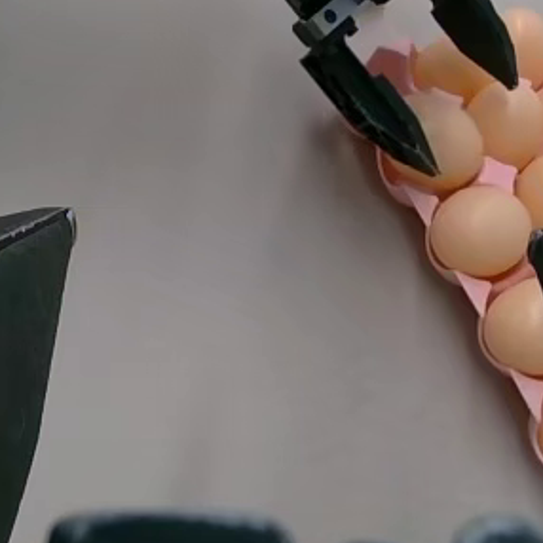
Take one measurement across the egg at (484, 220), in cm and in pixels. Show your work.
True span: about 3.8 cm
Opposite edges: (463, 271), (497, 191)
Apparent span = sqrt((497 - 463)^2 + (271 - 191)^2) = 87 px
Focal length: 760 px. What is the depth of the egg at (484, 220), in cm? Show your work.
Distance from the camera = focal length * true span / apparent span = 760 * 3.8 / 87 = 33.2 cm
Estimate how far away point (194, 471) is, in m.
0.284
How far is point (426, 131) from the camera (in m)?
0.343
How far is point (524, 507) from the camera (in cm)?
30.5
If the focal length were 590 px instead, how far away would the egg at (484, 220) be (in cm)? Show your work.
Distance from the camera = focal length * true span / apparent span = 590 * 3.8 / 87 = 25.8 cm
